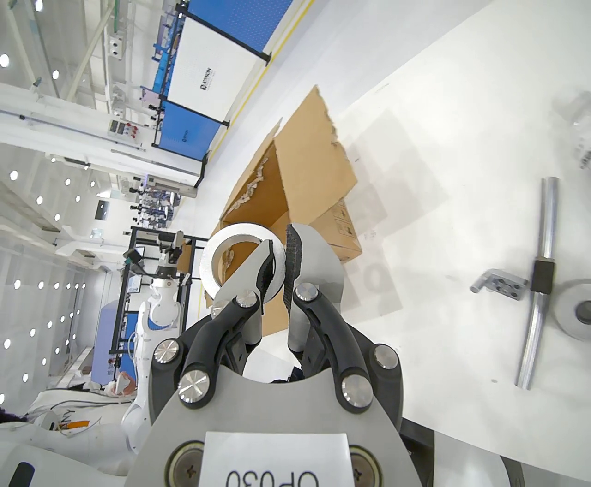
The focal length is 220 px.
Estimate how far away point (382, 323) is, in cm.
36.1
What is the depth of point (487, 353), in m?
0.239
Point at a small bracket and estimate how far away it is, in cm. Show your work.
Position in the image: (500, 284)
Opposite edges: (498, 293), (502, 270)
Size in pixels = sqrt((502 - 498)^2 + (293 - 270)^2) = 23 px
Actual size ≈ 2.6 cm
Distance from the camera = focal length * actual size / size in pixels = 220 * 2.6 / 23 = 24.9 cm
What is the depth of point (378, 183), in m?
0.405
